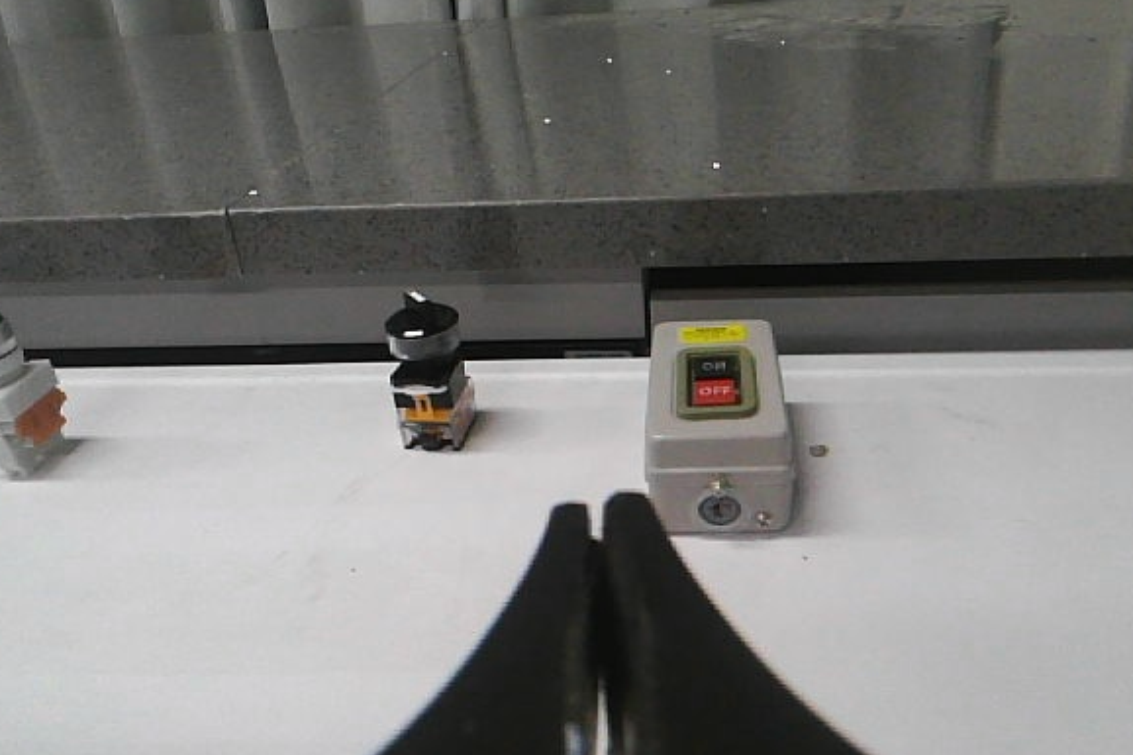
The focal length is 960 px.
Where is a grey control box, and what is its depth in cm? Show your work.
Location: (718, 420)
Edge pixels: (645, 426), (788, 426)
Size in pixels = 788 - 645 = 143 px
True size ≈ 5.6 cm
Distance = focal length · true size / size in pixels = 960 · 5.6 / 143 = 37.6 cm
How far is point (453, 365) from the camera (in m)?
0.46
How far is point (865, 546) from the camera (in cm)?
38.5
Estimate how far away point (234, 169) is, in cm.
59.5
